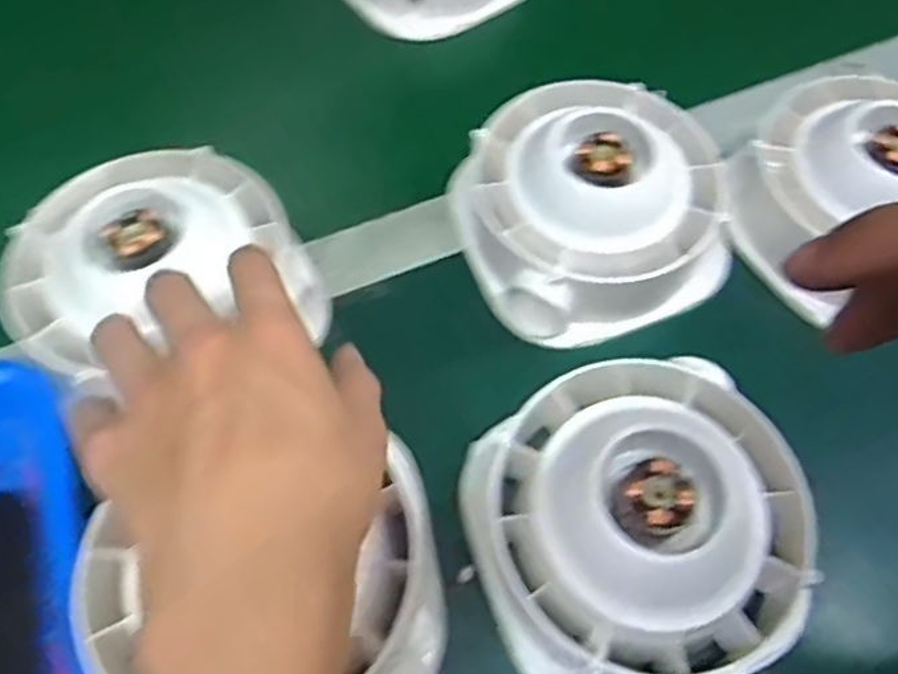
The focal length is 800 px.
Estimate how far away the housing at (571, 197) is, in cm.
42.6
